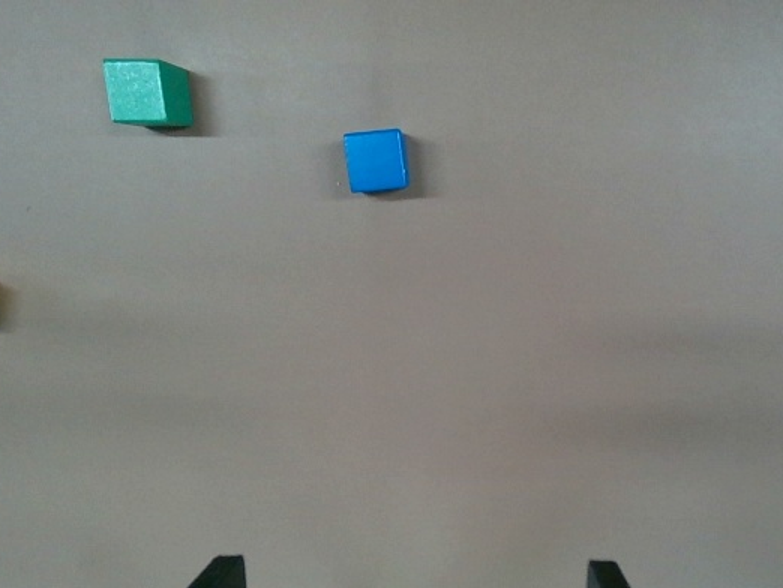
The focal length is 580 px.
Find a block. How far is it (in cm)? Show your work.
Location: (149, 90)
Edges: (148, 59), (148, 126)
Size in pixels = 126 - 59 = 67 px
Real size ≈ 5.3 cm
Depth = focal length × real size / size in pixels = 580 × 5.3 / 67 = 45.9 cm
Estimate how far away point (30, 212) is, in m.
0.562
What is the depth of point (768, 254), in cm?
56.9
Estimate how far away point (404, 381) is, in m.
0.614
